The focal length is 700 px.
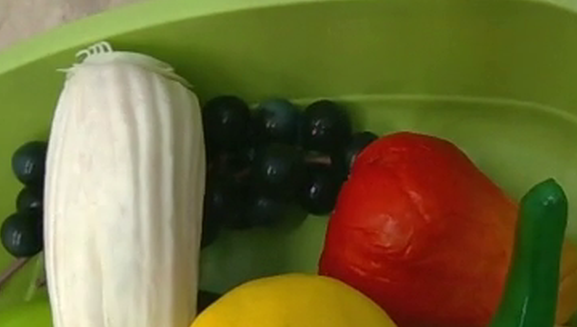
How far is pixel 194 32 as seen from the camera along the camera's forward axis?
20.7 centimetres

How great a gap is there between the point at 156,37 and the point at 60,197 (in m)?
0.055

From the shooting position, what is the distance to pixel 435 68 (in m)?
0.206

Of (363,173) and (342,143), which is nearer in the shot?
(363,173)

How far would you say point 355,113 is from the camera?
9.67 inches

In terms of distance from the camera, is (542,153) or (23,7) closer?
(542,153)

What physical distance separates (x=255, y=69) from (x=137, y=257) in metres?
0.073

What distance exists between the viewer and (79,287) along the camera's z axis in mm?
197

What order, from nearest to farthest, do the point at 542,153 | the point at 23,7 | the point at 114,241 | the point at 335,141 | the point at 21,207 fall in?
the point at 114,241 < the point at 542,153 < the point at 335,141 < the point at 21,207 < the point at 23,7

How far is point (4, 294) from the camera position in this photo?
0.924 feet

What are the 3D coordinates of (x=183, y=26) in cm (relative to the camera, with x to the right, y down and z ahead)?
(-3.0, -3.9, 20.6)

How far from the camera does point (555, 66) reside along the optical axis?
18.1 cm

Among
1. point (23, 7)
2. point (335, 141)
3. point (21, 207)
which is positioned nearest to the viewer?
point (335, 141)

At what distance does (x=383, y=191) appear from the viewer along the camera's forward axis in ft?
0.619

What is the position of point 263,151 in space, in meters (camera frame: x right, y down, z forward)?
(-0.008, -0.004, 0.236)

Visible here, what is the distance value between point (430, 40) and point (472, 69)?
0.78 inches

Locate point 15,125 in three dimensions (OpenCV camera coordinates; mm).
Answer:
(-102, -14, 261)

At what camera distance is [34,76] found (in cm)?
23.8

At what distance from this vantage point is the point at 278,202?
0.239 meters

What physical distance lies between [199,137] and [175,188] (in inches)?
0.81

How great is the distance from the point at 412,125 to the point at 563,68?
6.8 cm

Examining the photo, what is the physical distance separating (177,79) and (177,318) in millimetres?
75
